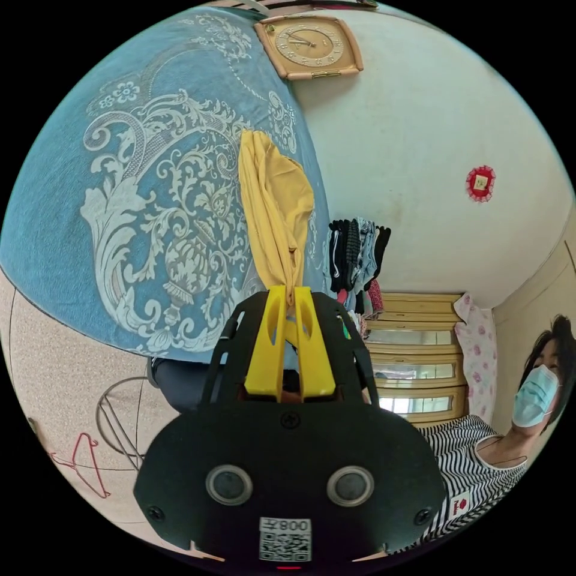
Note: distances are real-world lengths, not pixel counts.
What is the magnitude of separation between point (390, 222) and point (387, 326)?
1.561 meters

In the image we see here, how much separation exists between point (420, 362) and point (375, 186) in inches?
93.03

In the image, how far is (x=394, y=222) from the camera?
1.339 metres

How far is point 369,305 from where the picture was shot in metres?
1.842

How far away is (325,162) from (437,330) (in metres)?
2.663

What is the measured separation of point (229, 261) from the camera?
12.87 inches

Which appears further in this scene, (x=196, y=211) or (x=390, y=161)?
(x=390, y=161)

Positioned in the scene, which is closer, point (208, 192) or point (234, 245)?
point (208, 192)

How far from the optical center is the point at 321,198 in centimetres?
111.7

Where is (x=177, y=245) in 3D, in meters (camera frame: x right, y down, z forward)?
(-0.167, -0.071, 0.212)

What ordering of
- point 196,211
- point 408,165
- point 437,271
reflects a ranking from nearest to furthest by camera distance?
point 196,211 → point 408,165 → point 437,271

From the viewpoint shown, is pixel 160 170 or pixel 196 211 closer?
pixel 160 170

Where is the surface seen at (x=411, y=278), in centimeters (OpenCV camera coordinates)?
(175.0, -21.2, 203.2)

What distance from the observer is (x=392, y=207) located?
120.5cm

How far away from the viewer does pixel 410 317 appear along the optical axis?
216.9 cm

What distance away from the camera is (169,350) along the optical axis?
8.62 inches

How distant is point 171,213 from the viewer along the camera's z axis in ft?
0.639

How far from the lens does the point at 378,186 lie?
1078 millimetres

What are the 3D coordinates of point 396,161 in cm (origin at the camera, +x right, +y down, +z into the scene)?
(77.4, -94.5, 84.0)

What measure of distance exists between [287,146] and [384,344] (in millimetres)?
2561

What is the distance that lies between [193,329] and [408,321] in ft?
9.075

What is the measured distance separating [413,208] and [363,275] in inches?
31.92

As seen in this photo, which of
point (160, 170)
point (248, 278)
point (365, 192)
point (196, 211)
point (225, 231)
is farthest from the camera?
point (365, 192)
